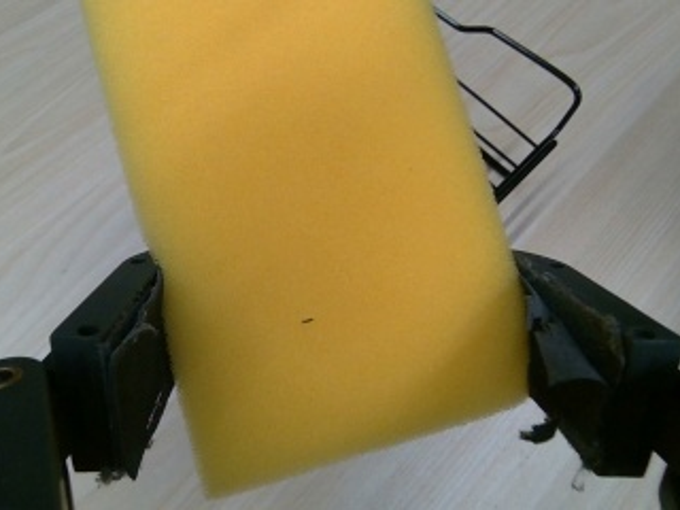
<question>Let me know the depth of point [75, 232].</question>
<answer>23.5 centimeters.</answer>
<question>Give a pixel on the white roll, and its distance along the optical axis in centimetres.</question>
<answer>Not in this picture.</answer>
<question>At which pixel can you see the yellow sponge, and how far away, in centimetres?</question>
<answer>[319, 245], 8.8 centimeters</answer>
